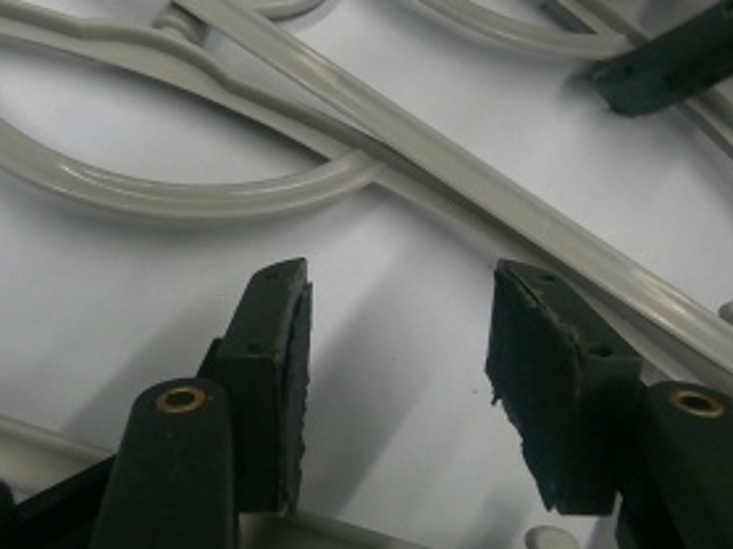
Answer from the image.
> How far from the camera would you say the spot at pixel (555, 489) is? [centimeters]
7.8 cm
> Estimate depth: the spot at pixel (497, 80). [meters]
0.179 m
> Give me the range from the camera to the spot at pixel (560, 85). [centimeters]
18.5 cm
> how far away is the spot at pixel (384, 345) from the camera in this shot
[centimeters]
13.7 cm
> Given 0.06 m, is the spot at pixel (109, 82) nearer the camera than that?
No
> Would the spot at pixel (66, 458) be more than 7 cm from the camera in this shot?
Yes
